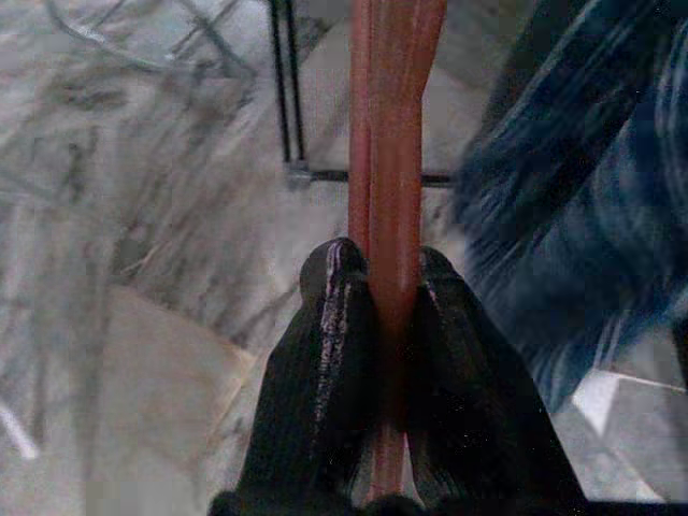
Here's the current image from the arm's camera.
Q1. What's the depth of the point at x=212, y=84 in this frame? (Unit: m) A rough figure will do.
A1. 1.05 m

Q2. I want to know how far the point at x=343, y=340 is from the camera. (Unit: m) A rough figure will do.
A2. 0.06 m

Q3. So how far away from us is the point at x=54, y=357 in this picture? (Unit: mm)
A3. 772 mm

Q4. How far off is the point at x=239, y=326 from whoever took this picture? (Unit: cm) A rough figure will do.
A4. 78 cm

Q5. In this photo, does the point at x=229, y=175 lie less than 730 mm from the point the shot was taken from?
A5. no

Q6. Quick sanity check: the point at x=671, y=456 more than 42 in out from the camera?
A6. no

